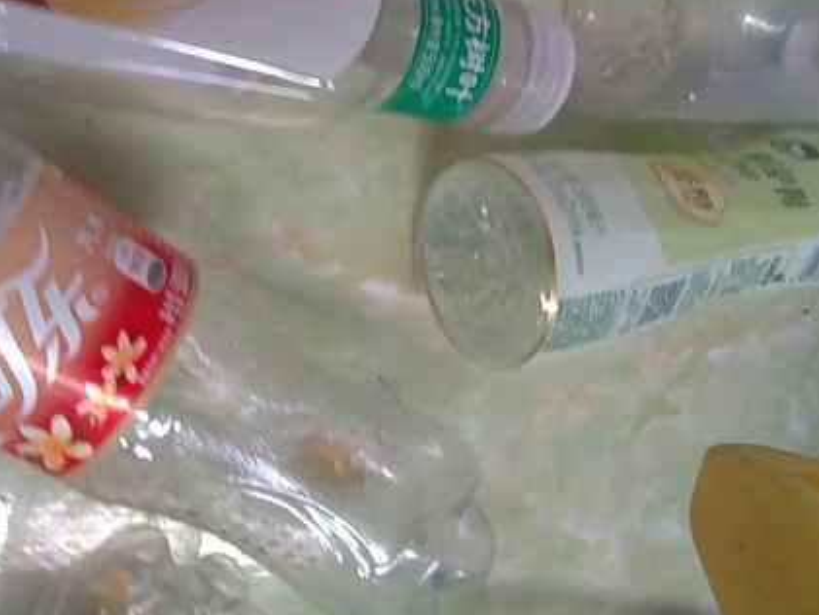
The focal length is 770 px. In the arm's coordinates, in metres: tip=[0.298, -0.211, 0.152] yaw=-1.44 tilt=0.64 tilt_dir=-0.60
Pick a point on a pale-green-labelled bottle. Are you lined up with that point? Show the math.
Pale-green-labelled bottle: at (674, 238)
Where the gripper would land, going straight down: (154, 316)
Gap right in the image ≈ 0.155 m
Gap up in the image ≈ 0.011 m
Image right, in the arm's axes = (cos(yaw), sin(yaw)) = (cos(-1.44), sin(-1.44)) = (0.130, -0.991)
Image up, in the arm's axes = (-sin(yaw), cos(yaw)) = (0.991, 0.130)
Move = gap right · image right + gap up · image up = 0.155 · (0.130, -0.991) + 0.011 · (0.991, 0.130) = (0.031, -0.152) m
Goal = tip + move = (0.298, -0.211) + (0.031, -0.152) = (0.329, -0.363) m
Length of the move = √(0.031² + (-0.152)²) = 0.155 m
Lined up (within 0.02 m)? 0.155 ≥ 0.02, so no
